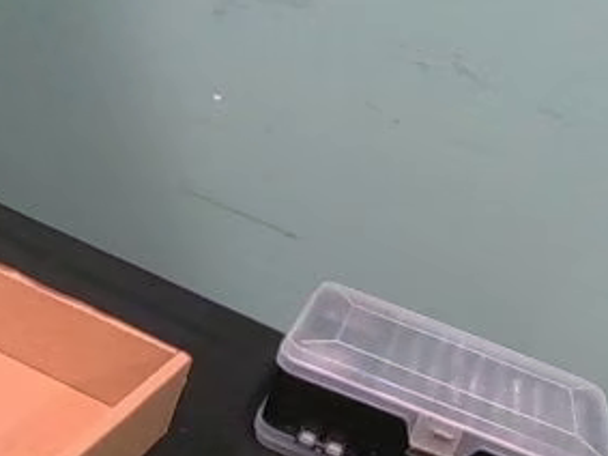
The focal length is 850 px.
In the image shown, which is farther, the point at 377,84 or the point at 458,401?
the point at 377,84

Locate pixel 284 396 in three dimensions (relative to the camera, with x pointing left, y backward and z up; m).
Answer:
(0.008, -0.363, -0.074)

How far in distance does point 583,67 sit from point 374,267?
0.23 meters

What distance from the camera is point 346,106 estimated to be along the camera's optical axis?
0.71 metres

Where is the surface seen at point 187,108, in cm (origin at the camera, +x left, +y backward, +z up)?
(10.2, -76.2, 10.3)

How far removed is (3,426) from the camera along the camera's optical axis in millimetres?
325

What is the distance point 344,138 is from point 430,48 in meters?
0.10

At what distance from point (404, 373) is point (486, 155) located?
35.0 cm

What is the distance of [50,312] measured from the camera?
0.36 metres

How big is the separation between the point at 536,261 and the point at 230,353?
1.125ft

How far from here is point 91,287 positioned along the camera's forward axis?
454 mm

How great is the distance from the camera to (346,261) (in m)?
0.75

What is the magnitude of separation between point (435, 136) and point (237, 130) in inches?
6.81

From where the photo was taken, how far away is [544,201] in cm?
68.0

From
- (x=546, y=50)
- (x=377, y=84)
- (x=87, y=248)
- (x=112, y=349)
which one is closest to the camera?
(x=112, y=349)

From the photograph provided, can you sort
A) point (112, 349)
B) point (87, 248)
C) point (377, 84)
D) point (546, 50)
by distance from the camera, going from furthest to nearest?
1. point (377, 84)
2. point (546, 50)
3. point (87, 248)
4. point (112, 349)

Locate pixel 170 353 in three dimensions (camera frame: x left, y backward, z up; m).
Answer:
(0.055, -0.349, -0.053)

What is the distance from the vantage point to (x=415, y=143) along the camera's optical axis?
70.3 centimetres

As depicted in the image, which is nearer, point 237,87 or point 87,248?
point 87,248

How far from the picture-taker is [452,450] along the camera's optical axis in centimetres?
35.2

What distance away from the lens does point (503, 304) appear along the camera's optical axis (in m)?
0.71

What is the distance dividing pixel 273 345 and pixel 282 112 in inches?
12.50
